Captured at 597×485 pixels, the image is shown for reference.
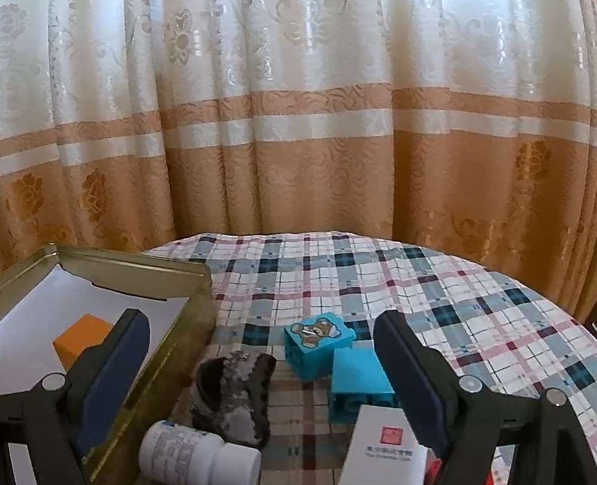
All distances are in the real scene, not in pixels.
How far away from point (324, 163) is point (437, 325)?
26.3cm

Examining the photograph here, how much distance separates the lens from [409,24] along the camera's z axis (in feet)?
1.245

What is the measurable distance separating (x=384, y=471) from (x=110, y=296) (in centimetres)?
28.2

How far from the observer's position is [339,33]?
0.363 metres

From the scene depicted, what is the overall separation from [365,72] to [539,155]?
0.424m

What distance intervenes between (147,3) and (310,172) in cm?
33.9

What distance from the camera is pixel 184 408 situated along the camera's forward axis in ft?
0.632

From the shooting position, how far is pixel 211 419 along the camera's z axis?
16.1 cm

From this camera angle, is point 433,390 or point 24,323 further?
point 24,323

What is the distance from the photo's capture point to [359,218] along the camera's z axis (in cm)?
44.5

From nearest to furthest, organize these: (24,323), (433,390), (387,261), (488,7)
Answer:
(433,390) < (24,323) < (387,261) < (488,7)

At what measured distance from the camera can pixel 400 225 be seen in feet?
1.664

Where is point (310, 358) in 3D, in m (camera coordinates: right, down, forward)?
(0.009, 0.075, 0.208)

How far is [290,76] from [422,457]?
1.365ft

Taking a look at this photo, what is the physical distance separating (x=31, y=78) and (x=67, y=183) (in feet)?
0.819

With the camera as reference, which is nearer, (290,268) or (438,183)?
(290,268)

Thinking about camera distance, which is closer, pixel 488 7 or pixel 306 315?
pixel 306 315

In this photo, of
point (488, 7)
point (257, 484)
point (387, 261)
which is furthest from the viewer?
point (488, 7)

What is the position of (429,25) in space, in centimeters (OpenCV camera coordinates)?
(19.0, -29.1, 36.6)

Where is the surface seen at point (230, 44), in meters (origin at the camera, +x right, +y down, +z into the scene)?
(-0.083, -0.259, 0.377)

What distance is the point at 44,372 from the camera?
0.186 meters

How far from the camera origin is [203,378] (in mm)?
175

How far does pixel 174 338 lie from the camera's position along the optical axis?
196mm
